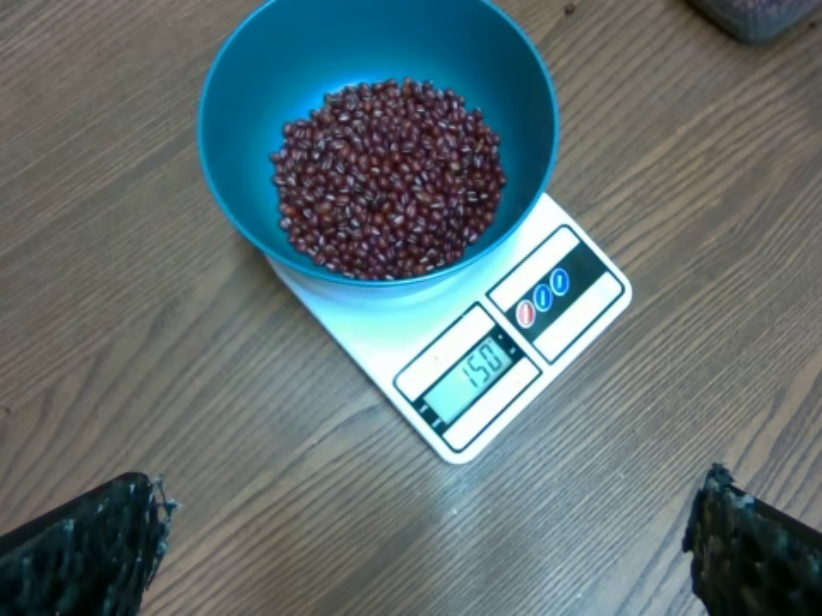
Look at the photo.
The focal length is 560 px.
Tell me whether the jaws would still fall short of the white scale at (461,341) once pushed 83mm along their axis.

Yes

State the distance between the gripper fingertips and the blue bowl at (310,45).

About 28cm

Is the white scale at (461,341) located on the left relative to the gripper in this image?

No

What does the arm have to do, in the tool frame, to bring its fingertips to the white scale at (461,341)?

2cm right / 8cm down / 20cm forward

